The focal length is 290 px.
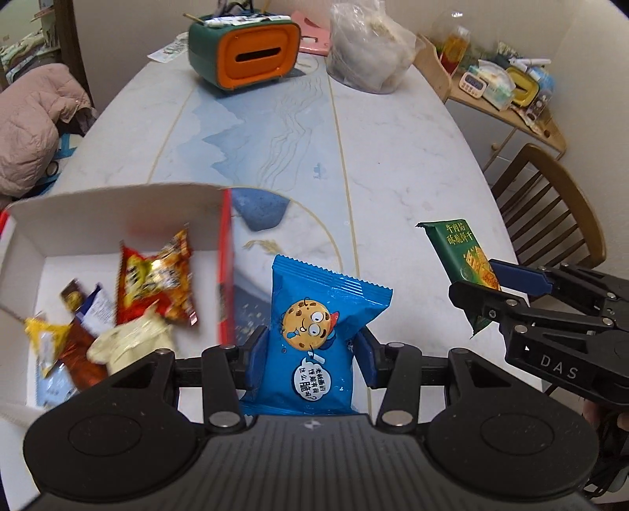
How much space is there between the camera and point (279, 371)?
122 mm

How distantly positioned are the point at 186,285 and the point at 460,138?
63.3 centimetres

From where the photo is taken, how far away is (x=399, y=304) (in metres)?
0.34

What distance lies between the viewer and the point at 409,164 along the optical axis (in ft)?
1.55

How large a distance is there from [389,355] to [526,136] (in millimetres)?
1016

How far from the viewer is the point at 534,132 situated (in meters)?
0.70

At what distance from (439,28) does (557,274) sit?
905 mm

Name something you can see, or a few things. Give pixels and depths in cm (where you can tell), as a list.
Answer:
- green packet (460, 252): 19.4 cm
- blue cookie packet (319, 334): 12.7 cm
- wooden chair (569, 179)
- clear plastic bag (370, 47)
- side shelf (503, 114): 68.9 cm
- marble-pattern table (393, 157): 47.5 cm

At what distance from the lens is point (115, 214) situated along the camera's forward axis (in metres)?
0.25

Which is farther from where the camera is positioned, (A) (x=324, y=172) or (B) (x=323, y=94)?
(B) (x=323, y=94)

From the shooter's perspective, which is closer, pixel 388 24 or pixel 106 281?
pixel 106 281

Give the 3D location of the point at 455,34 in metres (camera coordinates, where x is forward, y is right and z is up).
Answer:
(0.582, 0.415, 0.660)

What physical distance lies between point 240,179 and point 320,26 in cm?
76.4

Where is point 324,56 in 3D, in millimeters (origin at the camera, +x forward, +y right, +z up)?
(657, 35, 557)

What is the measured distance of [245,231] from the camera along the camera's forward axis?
35.1 centimetres

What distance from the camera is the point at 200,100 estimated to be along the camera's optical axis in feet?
1.54

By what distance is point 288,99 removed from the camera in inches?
20.04

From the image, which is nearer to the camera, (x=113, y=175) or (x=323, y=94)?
(x=113, y=175)
